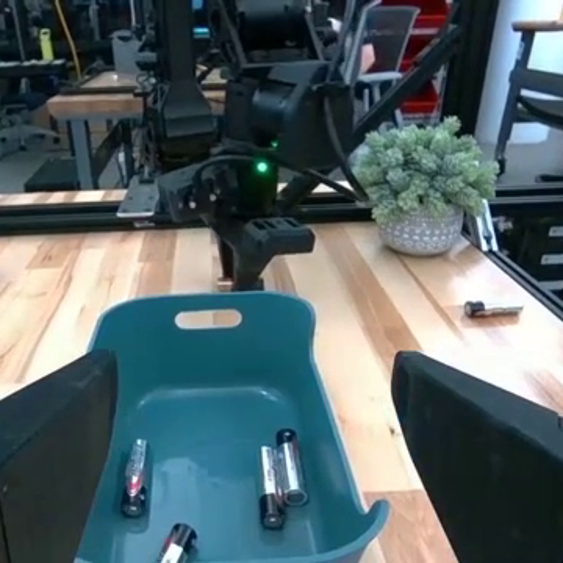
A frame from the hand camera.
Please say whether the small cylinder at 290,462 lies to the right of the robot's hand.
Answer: yes
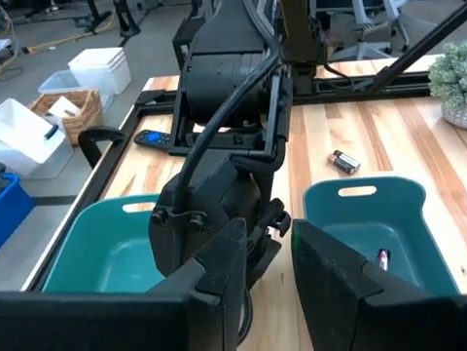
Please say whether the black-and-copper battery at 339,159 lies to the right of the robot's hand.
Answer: yes
